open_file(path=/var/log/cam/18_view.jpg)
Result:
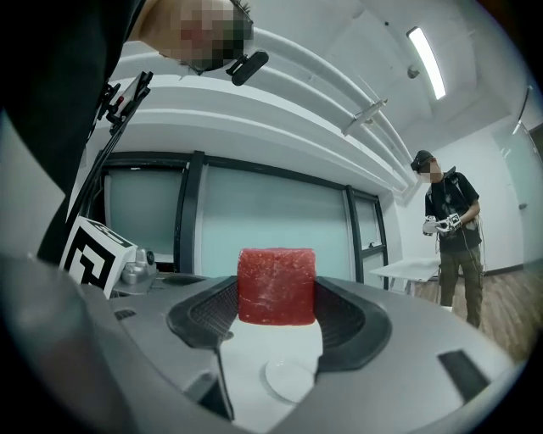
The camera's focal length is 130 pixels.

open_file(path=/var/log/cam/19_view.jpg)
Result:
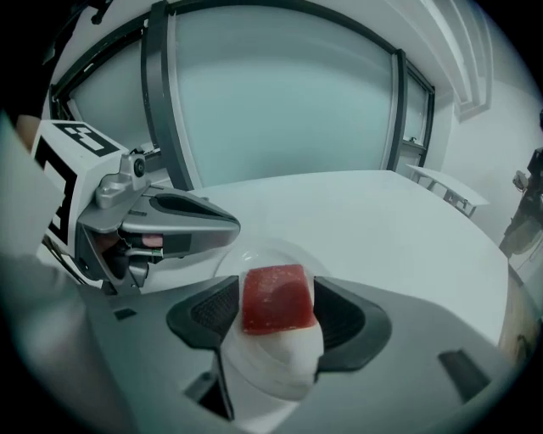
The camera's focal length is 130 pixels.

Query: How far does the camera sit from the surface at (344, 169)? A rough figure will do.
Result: 93 cm.
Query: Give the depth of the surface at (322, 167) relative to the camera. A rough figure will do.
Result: 87 cm.
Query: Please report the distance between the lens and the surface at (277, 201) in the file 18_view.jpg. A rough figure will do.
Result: 110 cm.
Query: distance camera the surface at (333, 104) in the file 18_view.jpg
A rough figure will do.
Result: 67 cm.
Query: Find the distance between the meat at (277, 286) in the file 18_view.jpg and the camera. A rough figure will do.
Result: 9 cm.
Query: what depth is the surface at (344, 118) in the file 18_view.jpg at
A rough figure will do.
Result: 76 cm.
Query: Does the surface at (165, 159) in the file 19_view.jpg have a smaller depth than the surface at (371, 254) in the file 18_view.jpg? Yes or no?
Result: Yes.
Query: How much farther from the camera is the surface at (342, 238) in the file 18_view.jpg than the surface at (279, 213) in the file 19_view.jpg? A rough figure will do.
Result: 109 cm.
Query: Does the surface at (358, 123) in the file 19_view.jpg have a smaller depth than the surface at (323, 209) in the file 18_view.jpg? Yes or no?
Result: Yes.
